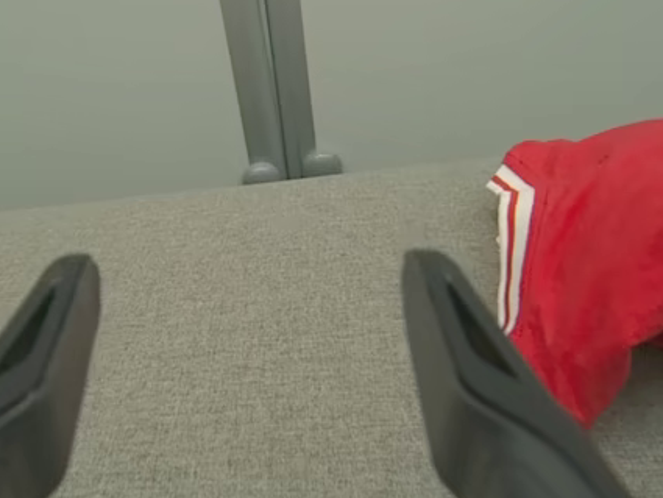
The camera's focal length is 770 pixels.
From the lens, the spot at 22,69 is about 22.6 in away.
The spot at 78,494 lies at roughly 9.9 in from the camera.
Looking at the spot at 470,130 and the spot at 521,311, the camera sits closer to the spot at 521,311.
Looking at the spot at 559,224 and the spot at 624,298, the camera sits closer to the spot at 624,298.
